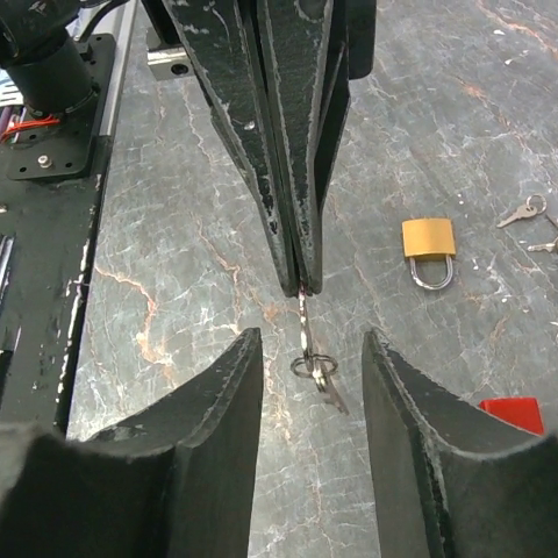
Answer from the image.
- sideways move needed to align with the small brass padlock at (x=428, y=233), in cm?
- Right 8.1 centimetres.
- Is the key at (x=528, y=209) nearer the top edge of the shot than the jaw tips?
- Yes.
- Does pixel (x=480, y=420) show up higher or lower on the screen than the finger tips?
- Lower.
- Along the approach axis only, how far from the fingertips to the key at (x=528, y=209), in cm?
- 20.5 centimetres.
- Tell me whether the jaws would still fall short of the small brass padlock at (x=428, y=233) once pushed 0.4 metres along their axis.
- No.
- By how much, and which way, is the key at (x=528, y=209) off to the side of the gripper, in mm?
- Right 163 millimetres.
